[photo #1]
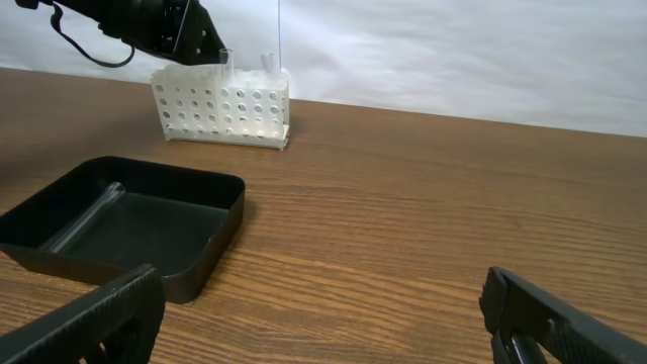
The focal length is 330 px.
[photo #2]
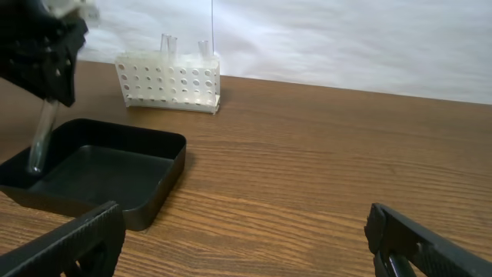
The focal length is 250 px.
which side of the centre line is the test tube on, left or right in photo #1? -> left
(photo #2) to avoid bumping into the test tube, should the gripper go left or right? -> right
